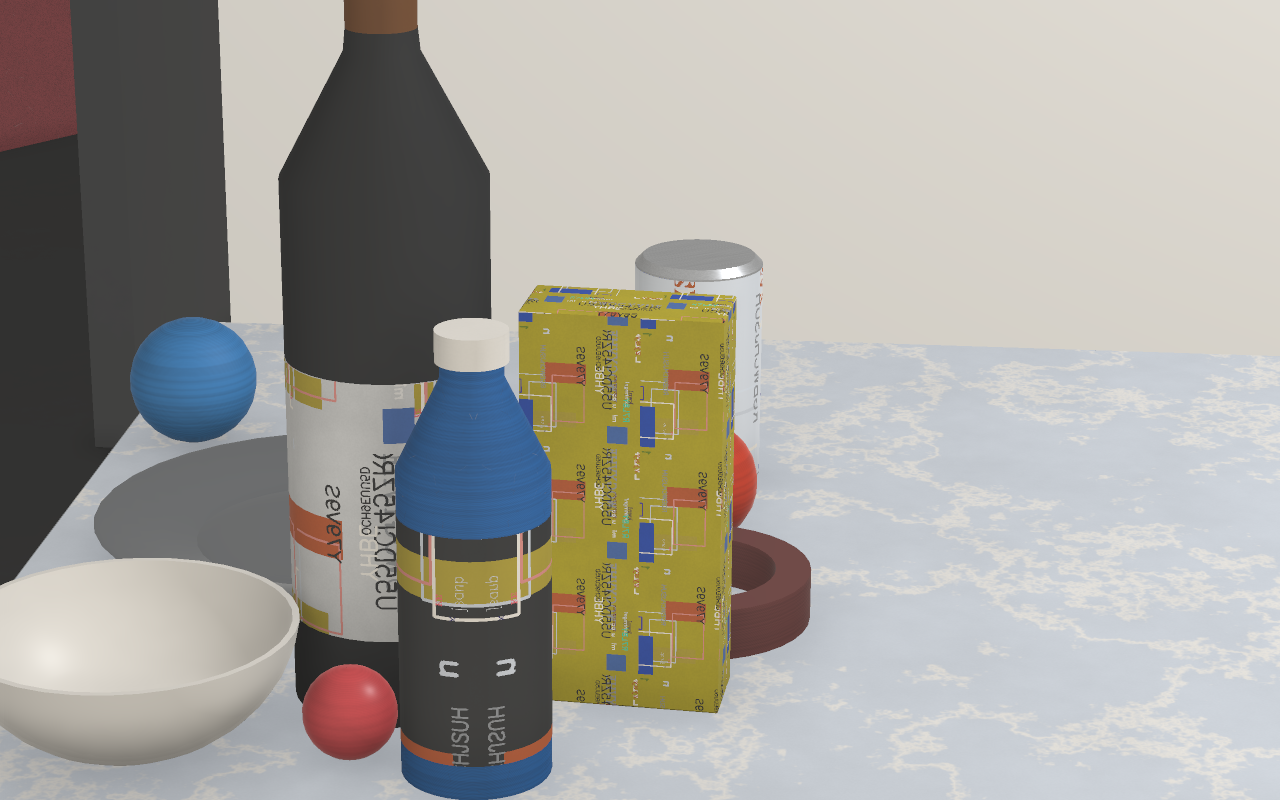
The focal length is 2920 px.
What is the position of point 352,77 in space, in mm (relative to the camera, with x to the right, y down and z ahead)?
(-117, -131, 1187)

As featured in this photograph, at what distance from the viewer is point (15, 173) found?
213.29 inches

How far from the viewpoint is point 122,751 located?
1.18 meters

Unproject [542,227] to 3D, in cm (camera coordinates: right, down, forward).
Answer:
(-6.3, -11.1, 187.6)

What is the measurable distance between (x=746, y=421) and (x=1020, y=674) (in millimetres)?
260

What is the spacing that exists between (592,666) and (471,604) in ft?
0.41

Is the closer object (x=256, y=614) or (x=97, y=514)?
(x=256, y=614)

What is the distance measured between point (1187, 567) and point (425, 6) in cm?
66.0

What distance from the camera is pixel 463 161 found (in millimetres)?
1197

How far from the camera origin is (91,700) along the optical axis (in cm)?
116.1

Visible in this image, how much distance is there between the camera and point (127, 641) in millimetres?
1290

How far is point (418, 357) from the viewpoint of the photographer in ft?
3.94

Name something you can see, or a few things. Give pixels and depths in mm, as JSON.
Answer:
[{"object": "bowl", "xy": [137, 650], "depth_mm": 1289}, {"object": "box", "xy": [636, 489], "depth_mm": 1239}]

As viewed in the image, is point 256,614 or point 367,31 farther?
point 256,614

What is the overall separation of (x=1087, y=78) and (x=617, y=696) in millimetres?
697

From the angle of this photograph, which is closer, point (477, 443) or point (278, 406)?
point (477, 443)

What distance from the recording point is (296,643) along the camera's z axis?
4.168ft

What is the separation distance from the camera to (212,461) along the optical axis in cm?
152.1
